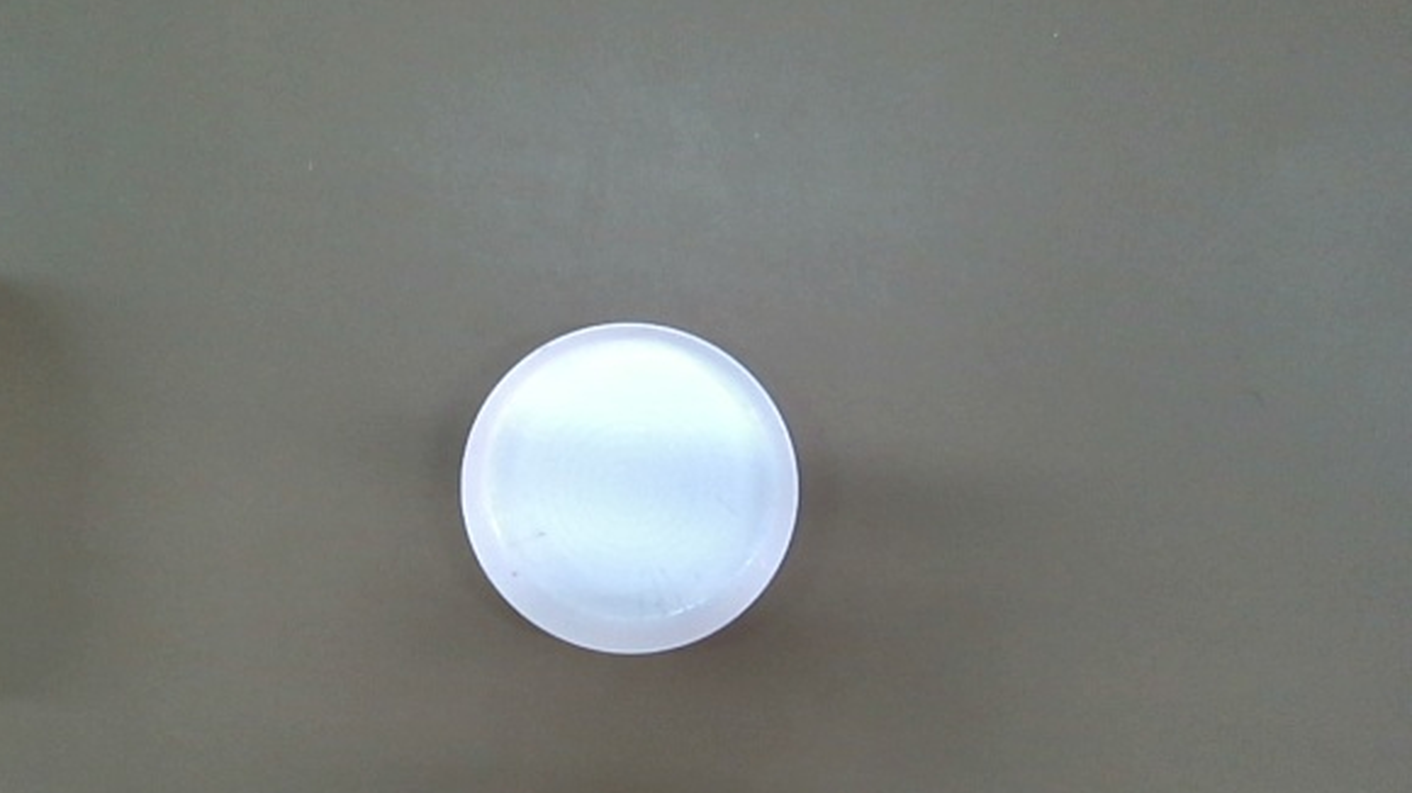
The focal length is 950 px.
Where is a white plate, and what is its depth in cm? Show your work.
Location: (629, 492)
Opposite edges: (463, 488), (797, 488)
Size in the image = 797 − 463 = 334 px
Physical size ≈ 18.5 cm
Distance = focal length × physical size ÷ size in the image = 950 × 18.5 ÷ 334 = 52.6 cm
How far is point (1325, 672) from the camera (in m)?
0.540
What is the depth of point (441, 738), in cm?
57.1
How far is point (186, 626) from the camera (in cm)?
56.5
